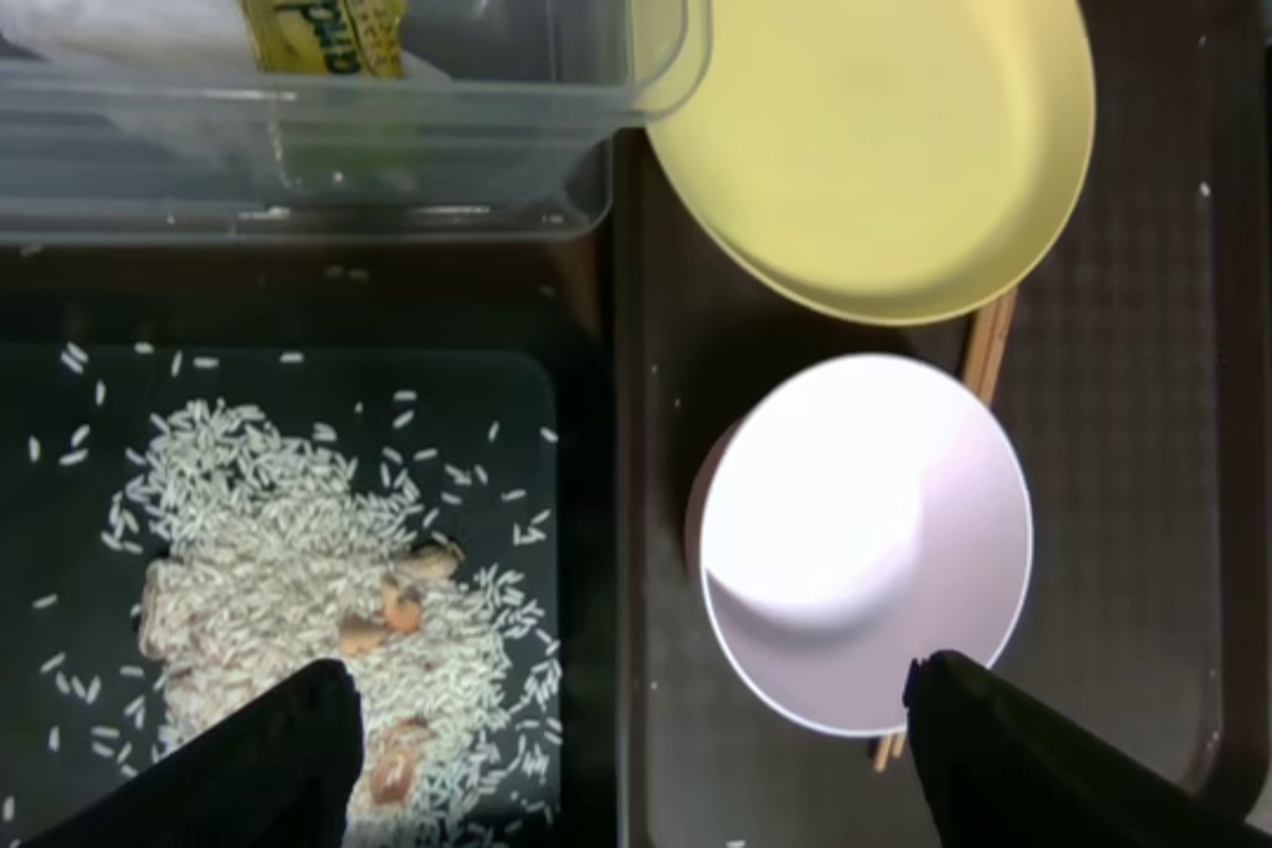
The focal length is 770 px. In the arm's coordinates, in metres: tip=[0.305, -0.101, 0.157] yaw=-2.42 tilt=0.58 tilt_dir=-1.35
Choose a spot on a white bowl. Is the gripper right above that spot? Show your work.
White bowl: at (858, 542)
Spot straight below the gripper: (476, 547)
Offset right in the image ≈ 0.141 m
Offset up in the image ≈ -0.002 m
Image right, in the arm's axes = (cos(yaw), sin(yaw)) = (cos(-2.42), sin(-2.42)) = (-0.751, -0.661)
Image up, in the arm's axes = (-sin(yaw), cos(yaw)) = (0.661, -0.751)
Move = offset right · image right + offset up · image up = 0.141 · (-0.751, -0.661) + (-0.002) · (0.661, -0.751) = (-0.107, -0.092) m
Target = tip + move = (0.305, -0.101) + (-0.107, -0.092) = (0.198, -0.193) m
Length of the move = √((-0.107)² + (-0.092)²) = 0.141 m
Lined up (within 0.02 m)? 0.141 ≥ 0.02, so no
